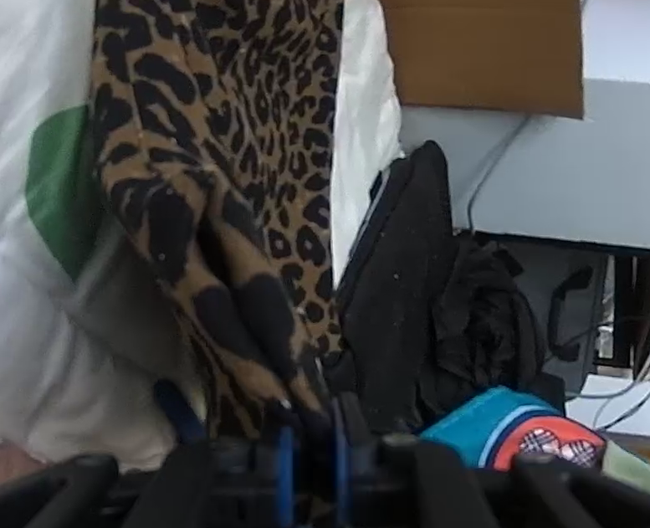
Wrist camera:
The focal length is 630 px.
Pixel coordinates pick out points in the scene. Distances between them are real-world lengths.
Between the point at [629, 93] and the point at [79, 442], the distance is 57.8 centimetres.
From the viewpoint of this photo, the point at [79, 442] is 25.6 centimetres away.
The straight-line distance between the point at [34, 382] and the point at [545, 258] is 87.9 centimetres.
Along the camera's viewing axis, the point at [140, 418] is 29.5 centimetres out.
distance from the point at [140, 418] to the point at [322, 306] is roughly 18.9 centimetres
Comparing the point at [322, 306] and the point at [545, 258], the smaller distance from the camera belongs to the point at [322, 306].
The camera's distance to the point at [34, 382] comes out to 23.1 centimetres.
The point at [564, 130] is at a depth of 61.6 centimetres.
